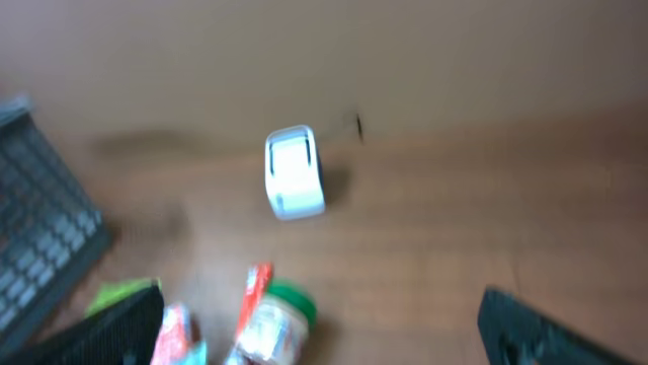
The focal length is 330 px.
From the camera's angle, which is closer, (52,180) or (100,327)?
(100,327)

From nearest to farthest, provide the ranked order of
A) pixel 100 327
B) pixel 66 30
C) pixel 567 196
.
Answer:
pixel 100 327
pixel 567 196
pixel 66 30

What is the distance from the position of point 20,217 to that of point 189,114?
1.121 feet

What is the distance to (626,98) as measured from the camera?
0.533 m

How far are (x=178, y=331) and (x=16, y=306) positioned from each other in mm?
296

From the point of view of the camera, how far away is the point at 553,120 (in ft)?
1.871

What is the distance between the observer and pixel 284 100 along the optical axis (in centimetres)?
64.9

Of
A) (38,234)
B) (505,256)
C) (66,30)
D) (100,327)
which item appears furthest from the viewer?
(66,30)

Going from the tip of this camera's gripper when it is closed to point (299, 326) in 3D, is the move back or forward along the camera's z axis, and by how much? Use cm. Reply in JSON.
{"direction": "forward", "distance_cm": 25.3}

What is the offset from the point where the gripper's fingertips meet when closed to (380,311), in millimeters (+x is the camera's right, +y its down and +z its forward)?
(71, 120, 295)

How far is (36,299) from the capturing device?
525mm

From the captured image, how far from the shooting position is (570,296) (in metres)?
0.345

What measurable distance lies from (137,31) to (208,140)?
0.821ft

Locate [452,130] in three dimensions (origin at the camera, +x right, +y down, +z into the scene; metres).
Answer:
(0.250, -0.098, 0.625)

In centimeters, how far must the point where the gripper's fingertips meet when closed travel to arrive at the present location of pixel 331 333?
32.5

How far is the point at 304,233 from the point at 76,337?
46.6cm

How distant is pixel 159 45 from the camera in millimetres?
617

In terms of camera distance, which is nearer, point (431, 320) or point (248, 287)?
point (431, 320)

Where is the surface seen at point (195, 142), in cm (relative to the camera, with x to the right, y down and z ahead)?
(-29.1, -9.1, 76.3)

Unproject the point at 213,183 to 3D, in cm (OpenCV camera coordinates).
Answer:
(-23.7, 0.3, 72.4)

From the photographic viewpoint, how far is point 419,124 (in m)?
0.629

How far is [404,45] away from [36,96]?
0.832m

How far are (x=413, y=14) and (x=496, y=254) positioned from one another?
37.1 cm

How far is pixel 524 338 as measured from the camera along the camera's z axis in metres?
0.073

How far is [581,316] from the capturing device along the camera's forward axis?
12.90 inches

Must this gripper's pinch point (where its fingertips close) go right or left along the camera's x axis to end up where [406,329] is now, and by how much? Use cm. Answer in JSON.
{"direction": "right", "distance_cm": 9.6}

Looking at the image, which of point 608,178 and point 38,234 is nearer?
point 608,178
